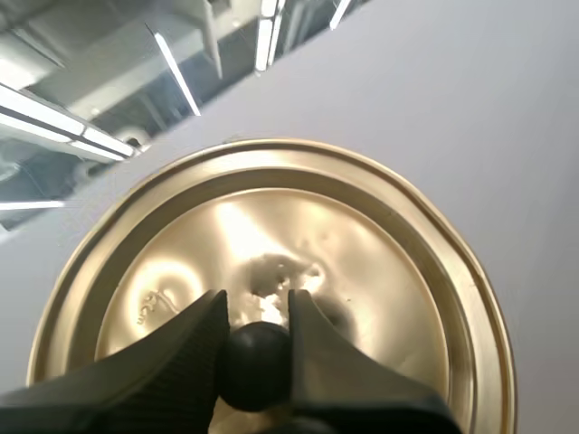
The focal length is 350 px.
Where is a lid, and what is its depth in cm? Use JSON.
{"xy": [254, 219], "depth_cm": 14.7}
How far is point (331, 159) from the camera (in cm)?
14.1
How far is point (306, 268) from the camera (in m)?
0.141
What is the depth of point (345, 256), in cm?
14.2
